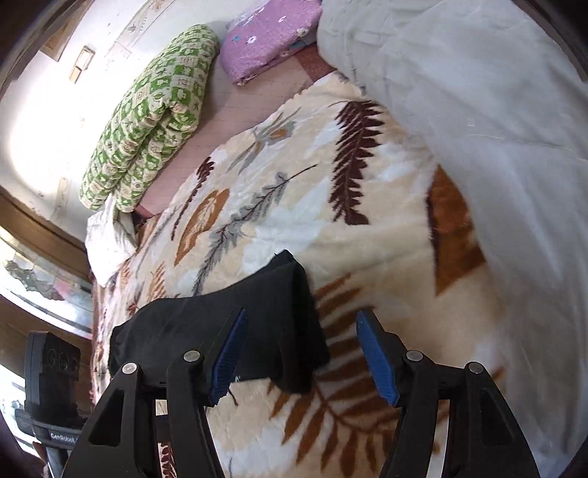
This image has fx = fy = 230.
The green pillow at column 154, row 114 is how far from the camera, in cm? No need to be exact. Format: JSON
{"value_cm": 30}
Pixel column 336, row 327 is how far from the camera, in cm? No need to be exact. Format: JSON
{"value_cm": 15}
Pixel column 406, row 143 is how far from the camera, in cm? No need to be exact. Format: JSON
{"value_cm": 19}
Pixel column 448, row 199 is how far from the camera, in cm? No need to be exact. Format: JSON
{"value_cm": 14}
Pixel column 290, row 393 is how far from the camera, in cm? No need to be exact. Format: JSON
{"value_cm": 15}
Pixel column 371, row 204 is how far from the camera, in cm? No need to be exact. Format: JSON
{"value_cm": 18}
